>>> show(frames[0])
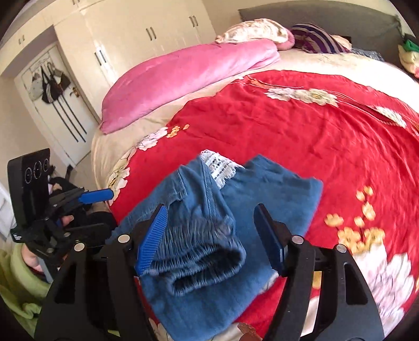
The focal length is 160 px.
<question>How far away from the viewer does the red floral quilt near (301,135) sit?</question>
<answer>Around 247 mm</answer>
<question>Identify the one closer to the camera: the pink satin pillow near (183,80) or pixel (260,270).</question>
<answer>Pixel (260,270)</answer>
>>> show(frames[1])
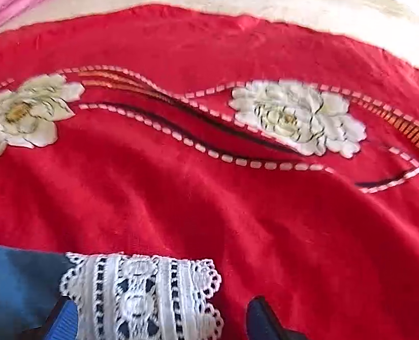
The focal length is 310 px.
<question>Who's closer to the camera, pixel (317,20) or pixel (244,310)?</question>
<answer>Pixel (244,310)</answer>
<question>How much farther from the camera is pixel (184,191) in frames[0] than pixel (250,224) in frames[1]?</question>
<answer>39 mm</answer>
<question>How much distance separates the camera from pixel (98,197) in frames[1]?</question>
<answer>Around 155 mm</answer>
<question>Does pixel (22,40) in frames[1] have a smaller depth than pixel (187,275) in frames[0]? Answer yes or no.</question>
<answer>No</answer>
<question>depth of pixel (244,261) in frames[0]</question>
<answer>Around 133 mm</answer>
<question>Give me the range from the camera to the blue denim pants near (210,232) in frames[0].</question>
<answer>Around 142 mm</answer>
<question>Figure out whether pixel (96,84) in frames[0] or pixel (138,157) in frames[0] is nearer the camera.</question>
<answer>Pixel (138,157) in frames[0]</answer>
